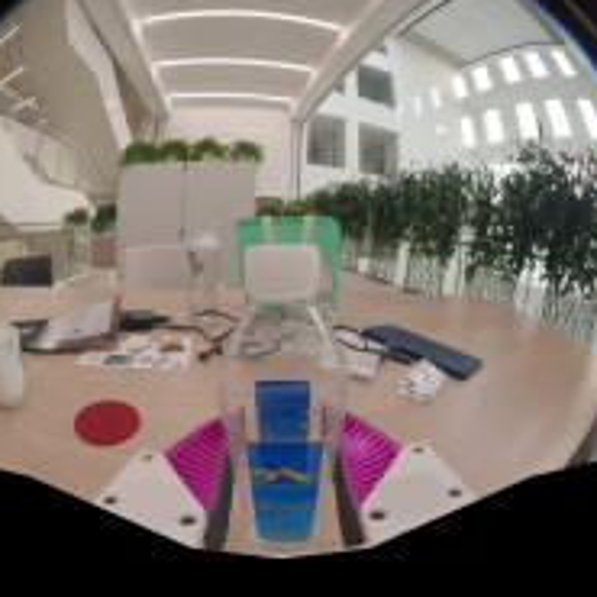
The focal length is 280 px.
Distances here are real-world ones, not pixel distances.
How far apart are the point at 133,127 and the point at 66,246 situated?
561.4cm

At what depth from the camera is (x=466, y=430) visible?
28.8 centimetres

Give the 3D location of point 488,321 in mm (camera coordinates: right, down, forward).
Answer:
(703, 80, 859)

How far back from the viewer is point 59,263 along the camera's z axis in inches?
136.21

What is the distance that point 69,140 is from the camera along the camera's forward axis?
3.256m

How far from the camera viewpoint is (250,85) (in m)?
6.327

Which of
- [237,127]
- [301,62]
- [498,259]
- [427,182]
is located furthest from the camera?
[237,127]

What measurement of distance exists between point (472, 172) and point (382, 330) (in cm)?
268.0

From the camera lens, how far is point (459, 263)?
269.2cm

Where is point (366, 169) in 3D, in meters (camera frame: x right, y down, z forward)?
(1.756, -3.274, 6.506)

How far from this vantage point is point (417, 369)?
0.420 meters

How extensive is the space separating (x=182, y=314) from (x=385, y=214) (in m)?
3.459

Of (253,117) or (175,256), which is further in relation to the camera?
(253,117)

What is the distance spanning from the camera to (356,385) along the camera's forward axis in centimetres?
41.6

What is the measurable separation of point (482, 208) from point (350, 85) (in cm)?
618.8

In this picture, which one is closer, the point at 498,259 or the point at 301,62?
the point at 498,259

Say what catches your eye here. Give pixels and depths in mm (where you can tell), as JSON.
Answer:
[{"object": "wide pale wooden desk", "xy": [517, 363], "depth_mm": 488}, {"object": "blue label", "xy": [285, 427]}, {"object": "green hedge", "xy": [208, 150], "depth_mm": 2663}]

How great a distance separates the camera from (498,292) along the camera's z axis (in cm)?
214.7
